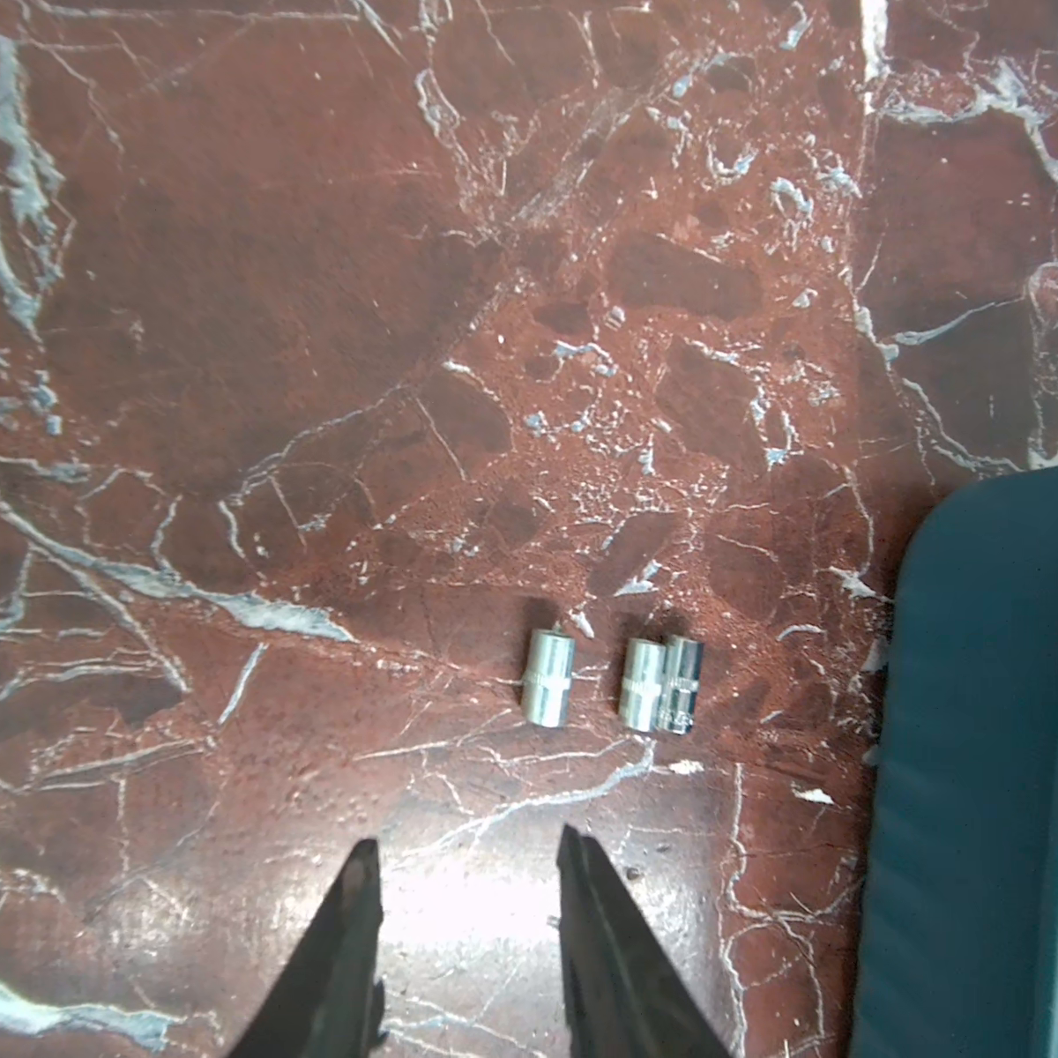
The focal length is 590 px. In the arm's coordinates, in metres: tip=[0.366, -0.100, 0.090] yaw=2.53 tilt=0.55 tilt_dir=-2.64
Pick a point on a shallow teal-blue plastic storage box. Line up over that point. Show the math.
Shallow teal-blue plastic storage box: at (1048, 567)
Where the gripper would land: (406, 726)
Offset right in the image ~ 0.158 m
Offset up in the image ~ 0.041 m
Image right, in the arm's axes = (cos(yaw), sin(yaw)) = (cos(2.53), sin(2.53)) = (-0.819, 0.574)
Image up, in the arm's axes = (-sin(yaw), cos(yaw)) = (-0.574, -0.819)
Move = offset right * image right + offset up * image up = 0.158 * (-0.819, 0.574) + 0.041 * (-0.574, -0.819) = (-0.153, 0.057) m
Target = tip + move = (0.366, -0.100) + (-0.153, 0.057) = (0.213, -0.043) m
Distance to move = sqrt((-0.153)**2 + 0.057**2) = 0.163 m
Lined up before moving (within 0.02 m)? 0.163 >= 0.02, so no
